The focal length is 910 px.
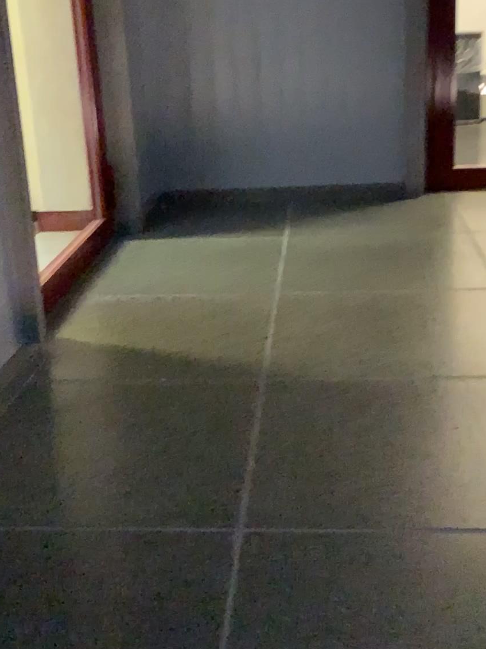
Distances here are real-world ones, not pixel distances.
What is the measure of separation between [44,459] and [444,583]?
0.92 metres

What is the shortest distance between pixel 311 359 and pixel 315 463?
555 mm

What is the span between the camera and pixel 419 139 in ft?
13.5

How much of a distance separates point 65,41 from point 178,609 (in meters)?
2.70

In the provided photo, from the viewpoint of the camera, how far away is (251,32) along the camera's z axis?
402cm

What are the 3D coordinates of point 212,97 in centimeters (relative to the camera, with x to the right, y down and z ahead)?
(-14, -105, 413)

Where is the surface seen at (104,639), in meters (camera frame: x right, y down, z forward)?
(-0.22, 0.50, 1.49)

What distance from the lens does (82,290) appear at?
3.14m

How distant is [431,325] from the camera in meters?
2.70

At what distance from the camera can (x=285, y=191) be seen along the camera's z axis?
4.27 meters

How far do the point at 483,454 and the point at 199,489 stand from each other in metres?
0.61

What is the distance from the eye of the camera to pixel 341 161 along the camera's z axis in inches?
165

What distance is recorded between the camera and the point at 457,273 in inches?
123

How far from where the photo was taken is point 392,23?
393 centimetres

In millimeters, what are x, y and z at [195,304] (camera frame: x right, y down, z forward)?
(-156, -68, 2968)

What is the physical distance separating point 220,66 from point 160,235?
87cm

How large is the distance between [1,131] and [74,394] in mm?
714

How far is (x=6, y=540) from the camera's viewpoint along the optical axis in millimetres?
1757
